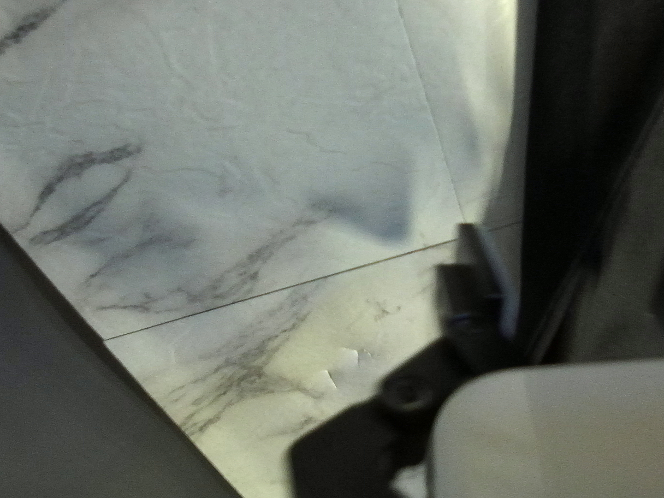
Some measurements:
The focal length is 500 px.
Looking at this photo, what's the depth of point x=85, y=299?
Close to 0.202 meters.
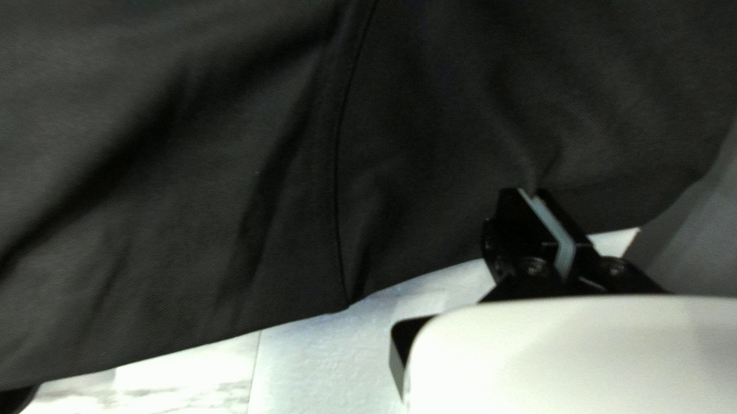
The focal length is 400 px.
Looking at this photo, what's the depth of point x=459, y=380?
Close to 0.067 meters.
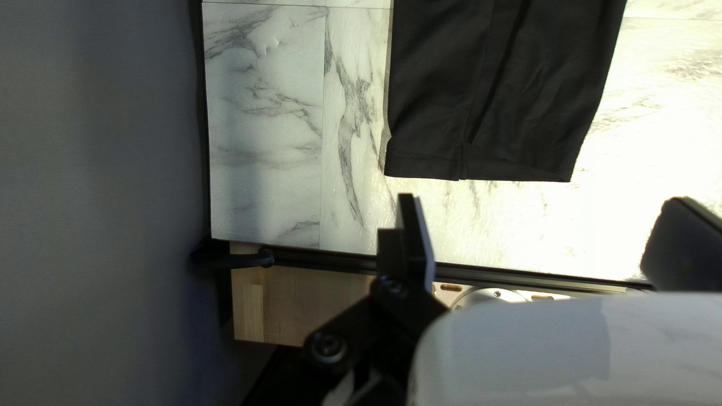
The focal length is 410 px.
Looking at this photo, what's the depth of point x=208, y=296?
Close to 0.612 meters.
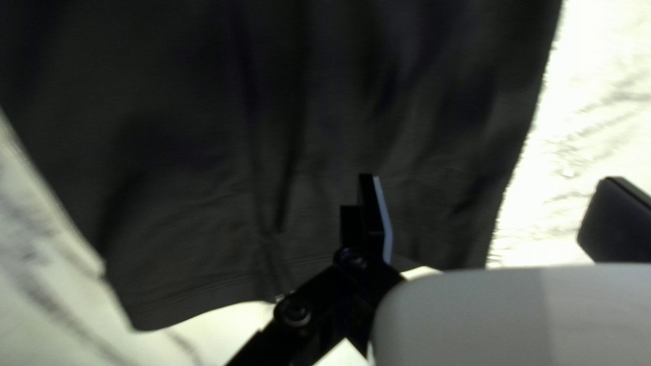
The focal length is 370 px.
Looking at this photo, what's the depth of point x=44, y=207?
Close to 0.193 meters.
